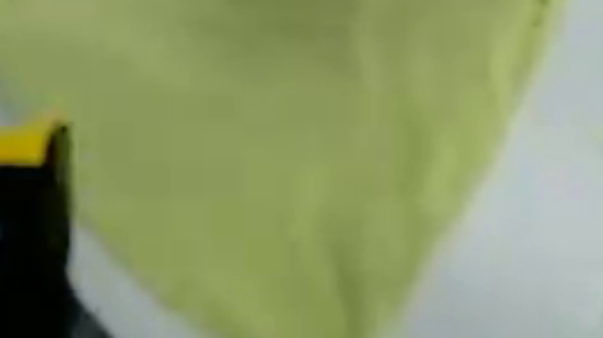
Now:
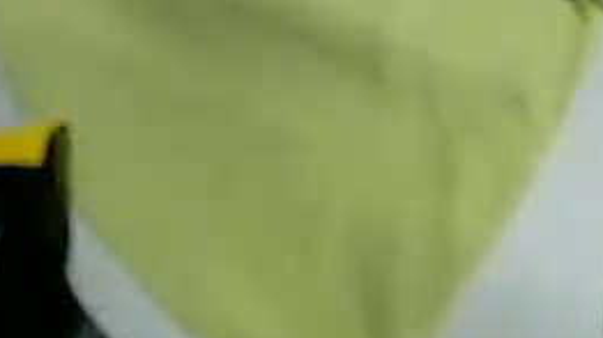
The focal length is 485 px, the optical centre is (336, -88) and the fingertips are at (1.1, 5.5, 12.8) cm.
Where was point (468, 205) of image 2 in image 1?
[434, 184]
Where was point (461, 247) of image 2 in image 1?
[428, 224]
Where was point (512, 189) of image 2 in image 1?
[475, 167]
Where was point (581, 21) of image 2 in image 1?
[539, 2]
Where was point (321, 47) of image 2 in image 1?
[296, 39]
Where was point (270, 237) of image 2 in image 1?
[252, 223]
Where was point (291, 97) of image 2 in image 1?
[270, 88]
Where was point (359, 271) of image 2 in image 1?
[333, 251]
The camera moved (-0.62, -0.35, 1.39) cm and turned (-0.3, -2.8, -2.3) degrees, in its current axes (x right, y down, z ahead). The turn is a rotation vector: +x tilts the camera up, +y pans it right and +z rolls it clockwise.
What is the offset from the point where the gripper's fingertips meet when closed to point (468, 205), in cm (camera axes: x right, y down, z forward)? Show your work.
In image 1: (434, 184)
Lens distortion: too large to triangulate
Estimated depth ≈ 16.0 cm
Right of the camera ≈ 5.2 cm
Down from the camera ≈ 11.5 cm
Offset = (right, down, depth) - fingertips = (5.2, 11.5, 16.0) - (1.1, 5.5, 12.8) = (4.1, 6.0, 3.2) cm
Between the fingers? no
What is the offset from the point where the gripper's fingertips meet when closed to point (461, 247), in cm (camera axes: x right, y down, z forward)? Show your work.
In image 1: (428, 224)
Lens distortion: too large to triangulate
Estimated depth ≈ 14.6 cm
Right of the camera ≈ 4.7 cm
Down from the camera ≈ 12.6 cm
Offset = (right, down, depth) - fingertips = (4.7, 12.6, 14.6) - (1.1, 5.5, 12.8) = (3.6, 7.1, 1.8) cm
Between the fingers? no
